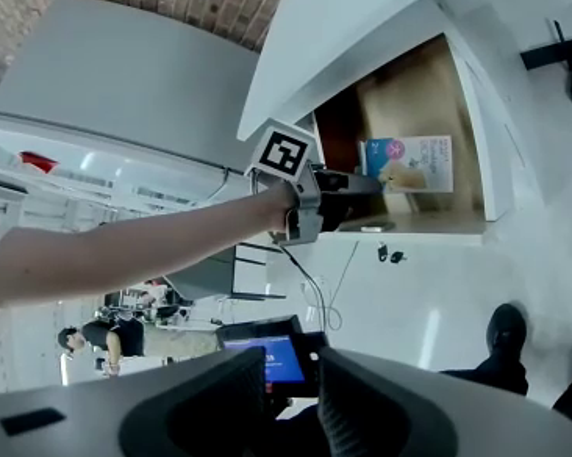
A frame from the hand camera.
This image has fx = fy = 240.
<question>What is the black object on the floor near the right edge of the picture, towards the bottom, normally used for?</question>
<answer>It's a shoe, which is worn to protect the foot while walking.</answer>
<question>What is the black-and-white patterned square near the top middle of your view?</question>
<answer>A printed square marker tag</answer>
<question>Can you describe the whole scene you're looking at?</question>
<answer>I'm looking at a bright indoor space with white furniture and a pale, shiny floor, seen in a tilted view. An arm with a device strapped on near the hand reaches into an open compartment that holds a colourful package. A person in a dark top and cap is in the background, and part of a brick wall shows at the top.</answer>
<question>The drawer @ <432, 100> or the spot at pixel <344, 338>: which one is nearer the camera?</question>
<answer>drawer @ <432, 100></answer>
